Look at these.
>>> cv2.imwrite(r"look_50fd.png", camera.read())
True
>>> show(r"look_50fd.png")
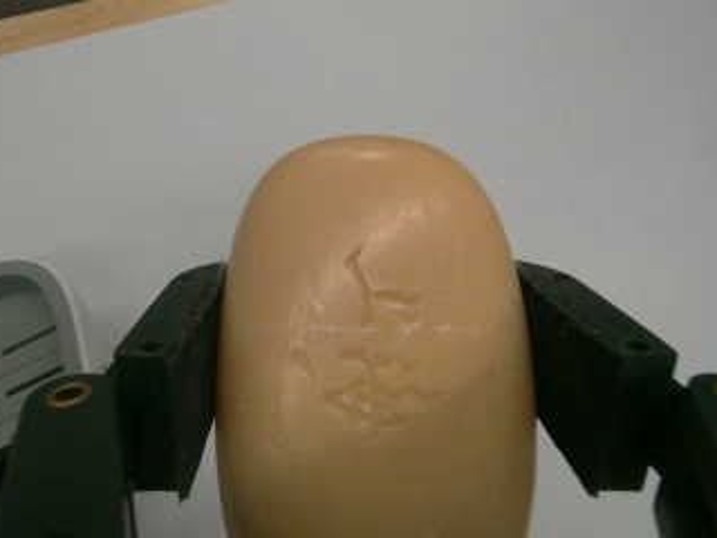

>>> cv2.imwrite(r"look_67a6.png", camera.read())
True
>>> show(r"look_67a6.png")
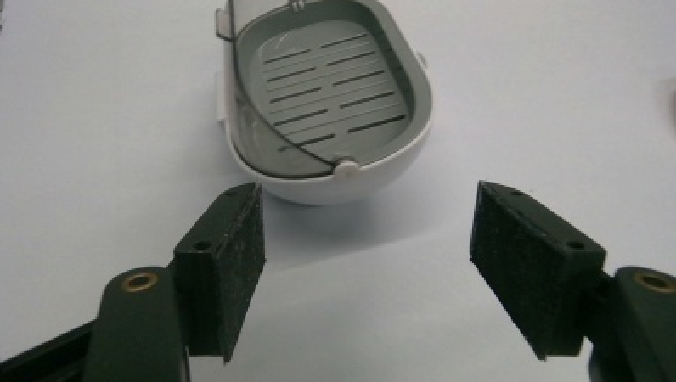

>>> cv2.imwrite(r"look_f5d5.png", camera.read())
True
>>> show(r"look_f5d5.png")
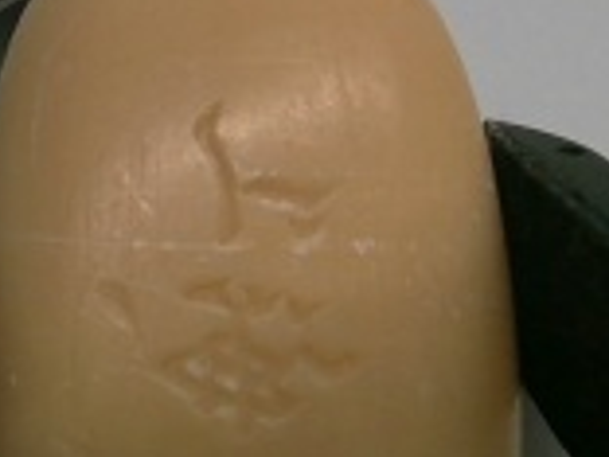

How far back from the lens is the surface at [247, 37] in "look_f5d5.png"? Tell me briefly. Approximately 8.7 cm.
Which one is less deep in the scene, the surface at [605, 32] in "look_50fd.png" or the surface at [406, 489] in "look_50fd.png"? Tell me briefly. That would be the surface at [406, 489] in "look_50fd.png".
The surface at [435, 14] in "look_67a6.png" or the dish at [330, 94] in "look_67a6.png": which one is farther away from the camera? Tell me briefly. The farther one is the surface at [435, 14] in "look_67a6.png".
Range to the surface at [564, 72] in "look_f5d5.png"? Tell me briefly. Looks like 20.5 cm.
